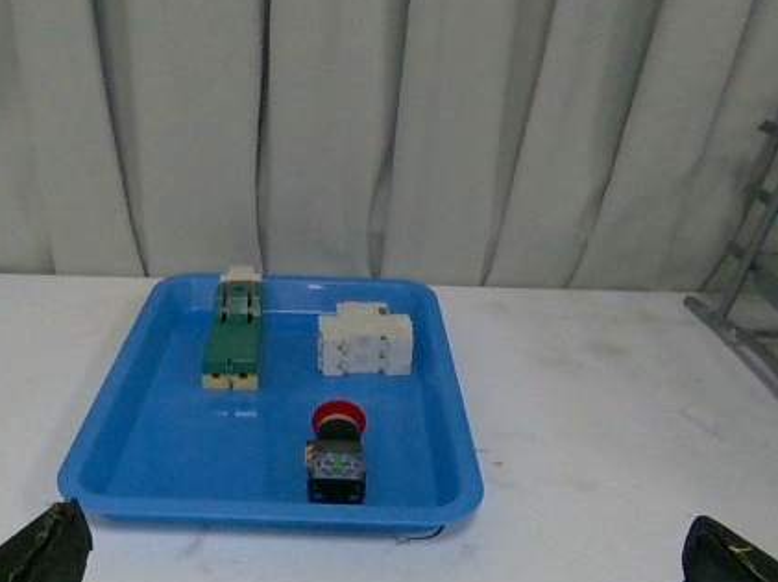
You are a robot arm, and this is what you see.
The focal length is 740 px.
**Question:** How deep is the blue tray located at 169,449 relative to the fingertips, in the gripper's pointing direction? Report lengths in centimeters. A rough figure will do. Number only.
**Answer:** 35

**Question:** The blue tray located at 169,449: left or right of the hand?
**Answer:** left

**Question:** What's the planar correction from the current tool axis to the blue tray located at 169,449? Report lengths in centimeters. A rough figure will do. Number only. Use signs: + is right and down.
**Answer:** (-11, 25)

